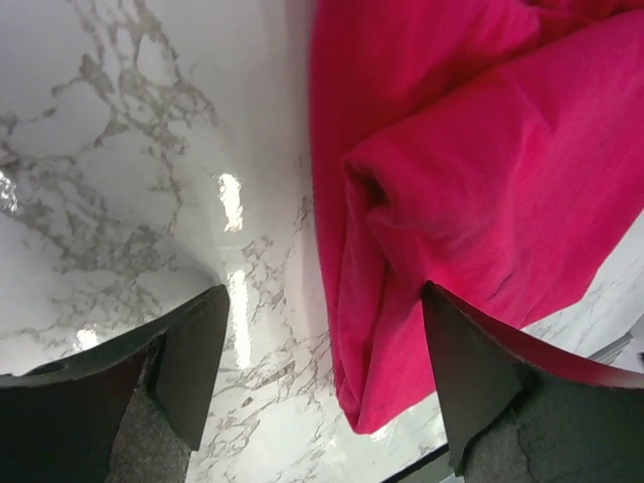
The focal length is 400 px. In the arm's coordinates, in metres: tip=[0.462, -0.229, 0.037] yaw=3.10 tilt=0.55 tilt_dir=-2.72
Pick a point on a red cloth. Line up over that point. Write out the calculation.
Red cloth: at (477, 125)
Spot straight below the gripper: (298, 259)
Gap right in the image ≈ 0.048 m
Gap up in the image ≈ 0.060 m
Image right, in the arm's axes = (cos(yaw), sin(yaw)) = (cos(3.10), sin(3.10)) = (-0.999, 0.042)
Image up, in the arm's axes = (-sin(yaw), cos(yaw)) = (-0.042, -0.999)
Move = gap right × image right + gap up × image up = 0.048 × (-0.999, 0.042) + 0.060 × (-0.042, -0.999) = (-0.050, -0.058) m
New position = tip + move = (0.462, -0.229) + (-0.050, -0.058) = (0.412, -0.287) m
Length of the move = √((-0.050)² + (-0.058)²) = 0.077 m
Lined up before moving (within 0.02 m)? 0.077 ≥ 0.02, so no
